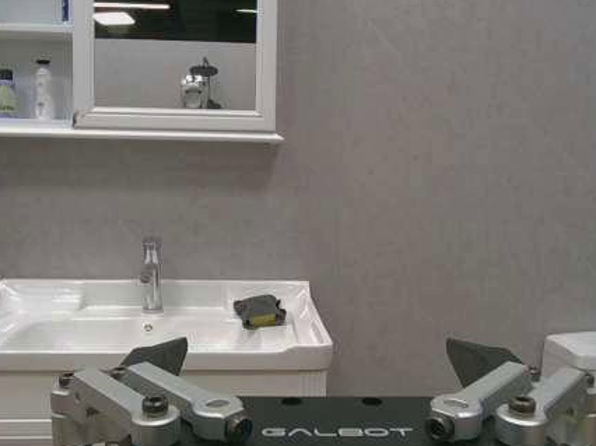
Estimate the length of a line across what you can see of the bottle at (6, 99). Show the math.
Actual span ≈ 11.0 cm
Opposite edges: (6, 69), (6, 116)
Span in pixels = 116 − 69 = 47 px
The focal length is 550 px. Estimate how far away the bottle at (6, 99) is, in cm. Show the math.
Depth = focal length × actual span / span in pixels = 550 × 11.0 / 47 = 128.7 cm
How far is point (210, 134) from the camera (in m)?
1.240
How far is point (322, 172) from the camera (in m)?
1.152
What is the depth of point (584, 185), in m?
1.042
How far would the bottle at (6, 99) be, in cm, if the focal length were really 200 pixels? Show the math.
Depth = focal length × actual span / span in pixels = 200 × 11.0 / 47 = 46.8 cm
